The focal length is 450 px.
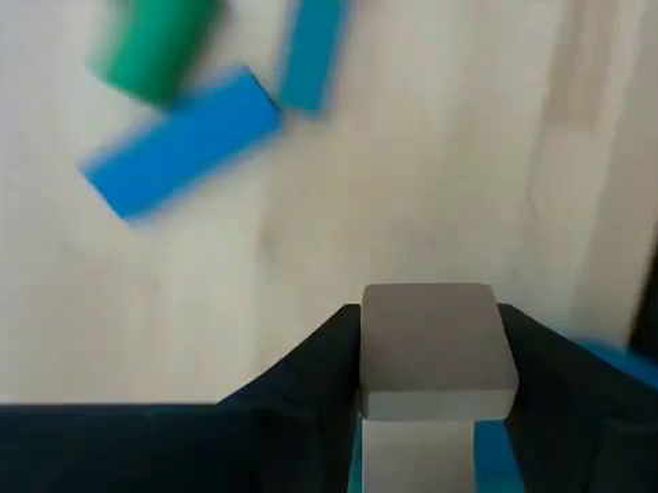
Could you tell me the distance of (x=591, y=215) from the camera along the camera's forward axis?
24.3cm

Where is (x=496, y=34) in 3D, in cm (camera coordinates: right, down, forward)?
(8.5, -10.7, 21.7)

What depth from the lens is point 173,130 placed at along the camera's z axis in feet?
0.690

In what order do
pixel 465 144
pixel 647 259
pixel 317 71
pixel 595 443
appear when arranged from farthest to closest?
1. pixel 647 259
2. pixel 465 144
3. pixel 317 71
4. pixel 595 443

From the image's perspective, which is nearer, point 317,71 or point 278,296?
point 317,71

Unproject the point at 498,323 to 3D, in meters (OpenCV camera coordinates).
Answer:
(0.036, 0.016, 0.090)

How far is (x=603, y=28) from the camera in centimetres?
21.8

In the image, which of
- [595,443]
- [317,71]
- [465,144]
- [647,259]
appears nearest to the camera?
[595,443]

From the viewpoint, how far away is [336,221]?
23.7 centimetres

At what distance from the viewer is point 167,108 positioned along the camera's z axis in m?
0.208

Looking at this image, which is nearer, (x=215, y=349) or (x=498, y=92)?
(x=498, y=92)

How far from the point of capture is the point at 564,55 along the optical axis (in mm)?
221

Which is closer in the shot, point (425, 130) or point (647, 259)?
point (425, 130)

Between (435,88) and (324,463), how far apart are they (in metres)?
0.202

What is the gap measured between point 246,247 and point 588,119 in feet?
0.649

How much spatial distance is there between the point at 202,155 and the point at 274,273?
70mm

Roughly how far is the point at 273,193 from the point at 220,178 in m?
0.027

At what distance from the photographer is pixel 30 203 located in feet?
0.749

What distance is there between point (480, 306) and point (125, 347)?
0.703 ft

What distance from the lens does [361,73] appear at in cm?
21.9

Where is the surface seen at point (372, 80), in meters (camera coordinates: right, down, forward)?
(0.022, -0.083, 0.220)

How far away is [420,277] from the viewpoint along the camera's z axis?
0.247 metres

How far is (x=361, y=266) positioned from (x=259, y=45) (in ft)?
0.397
